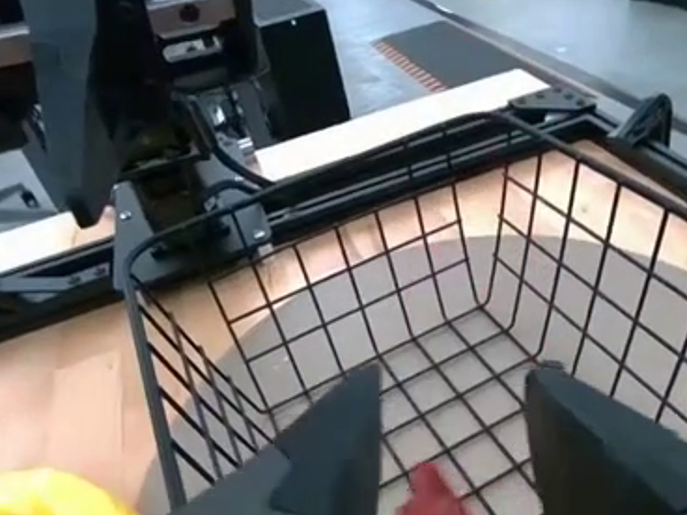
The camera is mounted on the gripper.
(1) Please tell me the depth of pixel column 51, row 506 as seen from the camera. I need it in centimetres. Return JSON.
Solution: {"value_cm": 32.3}
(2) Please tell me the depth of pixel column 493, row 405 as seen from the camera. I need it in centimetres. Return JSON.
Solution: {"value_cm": 33.3}
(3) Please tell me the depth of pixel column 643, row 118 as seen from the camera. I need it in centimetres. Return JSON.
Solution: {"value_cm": 50.2}
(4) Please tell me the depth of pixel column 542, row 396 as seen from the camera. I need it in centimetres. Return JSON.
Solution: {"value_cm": 9.3}
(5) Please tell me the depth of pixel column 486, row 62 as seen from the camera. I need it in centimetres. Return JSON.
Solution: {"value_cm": 313.3}
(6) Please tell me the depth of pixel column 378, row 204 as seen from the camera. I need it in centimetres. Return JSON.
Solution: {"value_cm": 55.6}
